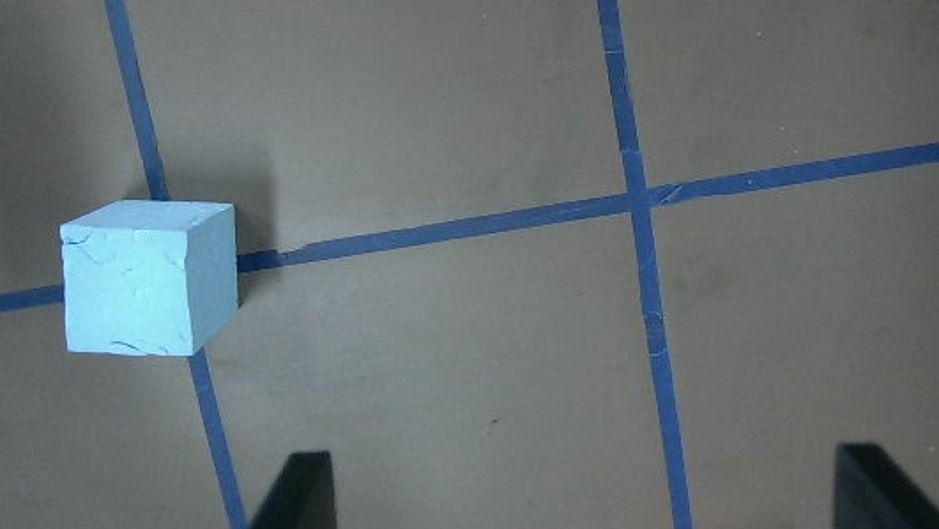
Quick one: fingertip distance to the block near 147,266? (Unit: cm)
27.8
